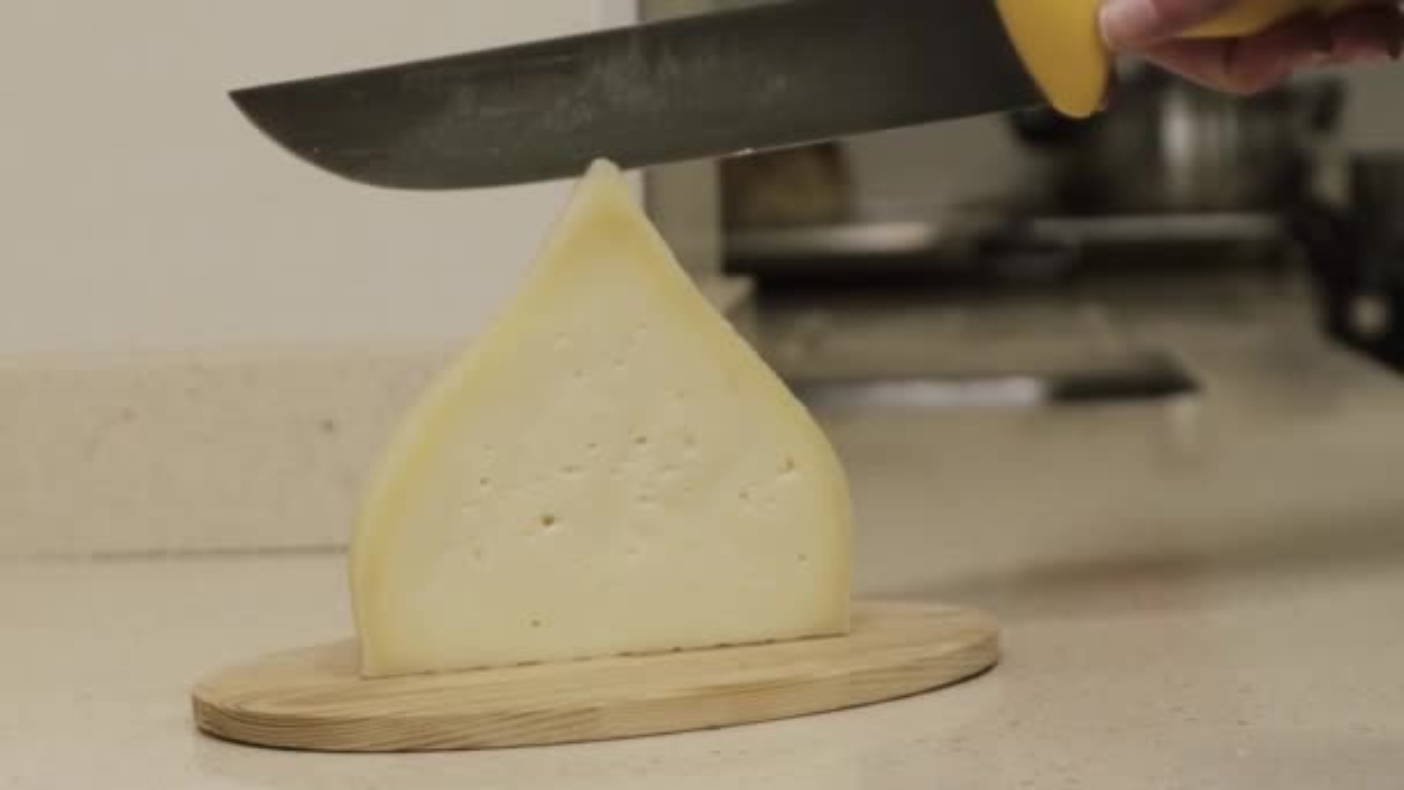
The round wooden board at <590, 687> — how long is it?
229 millimetres

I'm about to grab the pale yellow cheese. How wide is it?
139 millimetres

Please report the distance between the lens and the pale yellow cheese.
1032 millimetres

